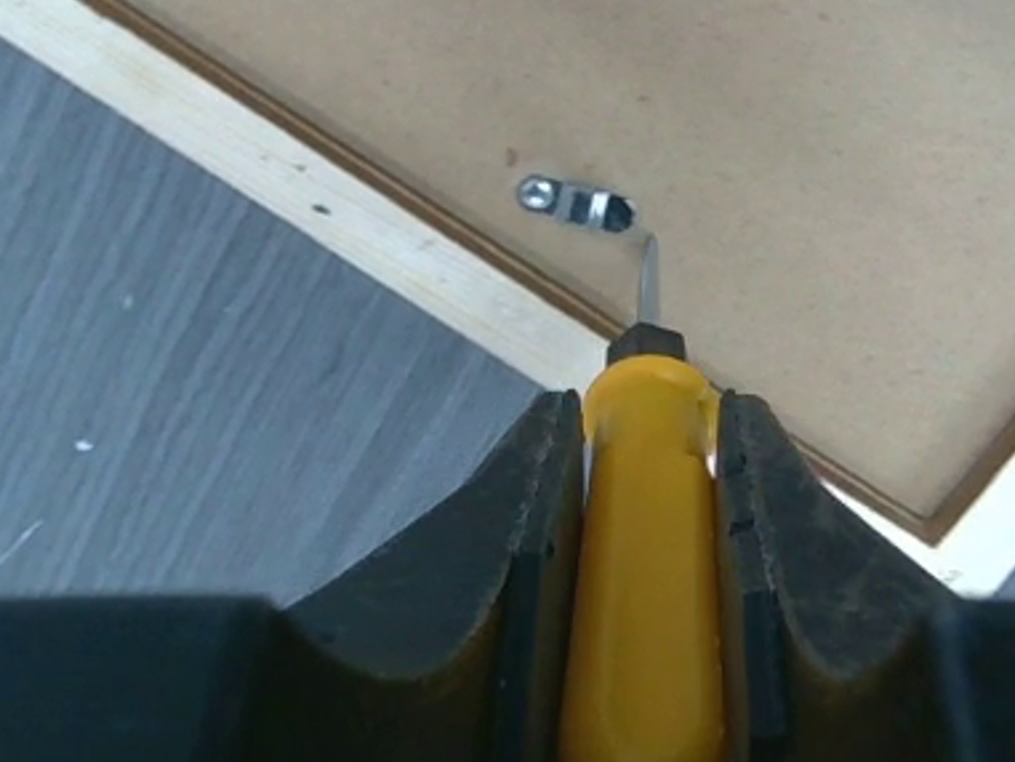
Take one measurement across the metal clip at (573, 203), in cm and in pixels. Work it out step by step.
True span ≈ 2.3 cm
Opposite edges: (517, 191), (634, 218)
Span in pixels = √((634 − 517)² + (218 − 191)²) = 120 px
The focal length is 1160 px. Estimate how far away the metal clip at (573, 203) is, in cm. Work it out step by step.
Distance from the camera = focal length × true span ÷ span in pixels = 1160 × 2.3 ÷ 120 = 22.2 cm
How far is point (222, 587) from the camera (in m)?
0.26
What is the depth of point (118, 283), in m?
0.24
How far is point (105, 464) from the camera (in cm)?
25.4
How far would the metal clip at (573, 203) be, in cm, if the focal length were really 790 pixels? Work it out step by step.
Distance from the camera = focal length × true span ÷ span in pixels = 790 × 2.3 ÷ 120 = 15.1 cm
